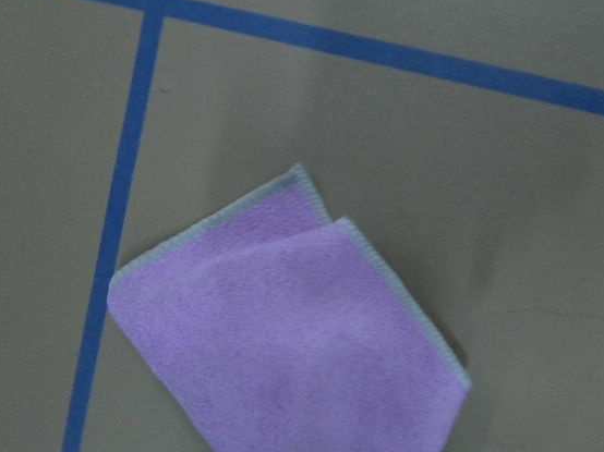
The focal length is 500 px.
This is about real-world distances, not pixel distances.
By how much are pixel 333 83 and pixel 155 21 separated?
0.289 ft

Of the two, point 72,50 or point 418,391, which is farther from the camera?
point 72,50

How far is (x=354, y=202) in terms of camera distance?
0.756 feet

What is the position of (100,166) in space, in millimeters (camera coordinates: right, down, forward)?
(-98, -29, 248)

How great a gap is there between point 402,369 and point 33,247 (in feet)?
0.63

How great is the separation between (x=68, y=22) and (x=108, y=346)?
160 mm

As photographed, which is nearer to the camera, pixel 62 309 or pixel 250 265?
pixel 250 265

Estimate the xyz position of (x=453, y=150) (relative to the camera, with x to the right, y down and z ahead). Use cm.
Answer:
(6.7, -3.3, 22.1)

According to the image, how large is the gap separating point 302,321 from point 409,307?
0.156ft

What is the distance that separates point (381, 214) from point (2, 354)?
210mm

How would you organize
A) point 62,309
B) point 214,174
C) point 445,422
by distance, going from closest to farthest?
point 445,422
point 214,174
point 62,309

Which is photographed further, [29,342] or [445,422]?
[29,342]

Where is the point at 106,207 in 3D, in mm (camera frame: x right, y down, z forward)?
(-96, -9, 250)

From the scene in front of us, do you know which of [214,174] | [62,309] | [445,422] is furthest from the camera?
[62,309]

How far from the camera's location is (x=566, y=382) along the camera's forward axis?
0.22 m

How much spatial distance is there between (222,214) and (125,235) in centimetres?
5.2

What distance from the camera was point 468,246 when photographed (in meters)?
0.22

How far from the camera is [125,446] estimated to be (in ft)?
0.86

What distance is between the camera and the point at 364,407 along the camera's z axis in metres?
0.22

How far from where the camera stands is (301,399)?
0.22 meters

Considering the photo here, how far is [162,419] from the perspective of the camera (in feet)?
0.85

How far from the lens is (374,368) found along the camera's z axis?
22.2 centimetres

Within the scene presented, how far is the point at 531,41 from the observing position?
211 millimetres
